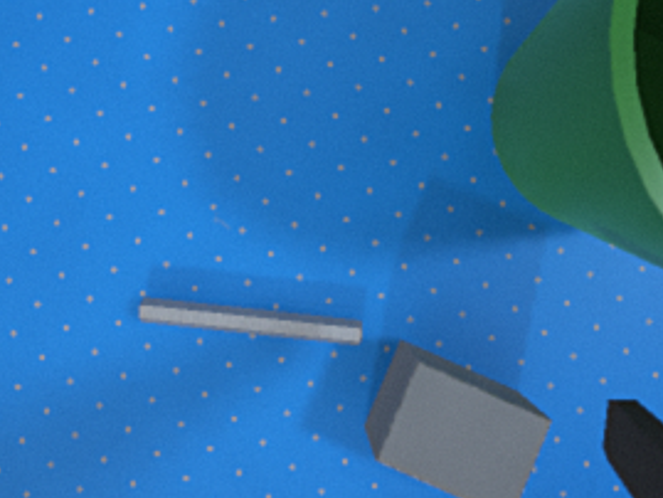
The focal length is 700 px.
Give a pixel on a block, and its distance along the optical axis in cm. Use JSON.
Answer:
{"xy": [457, 430], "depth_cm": 16.3}

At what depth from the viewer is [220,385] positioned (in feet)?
0.596

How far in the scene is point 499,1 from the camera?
17.8cm

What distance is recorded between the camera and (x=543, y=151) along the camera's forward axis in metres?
0.133

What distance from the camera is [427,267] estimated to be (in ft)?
0.599
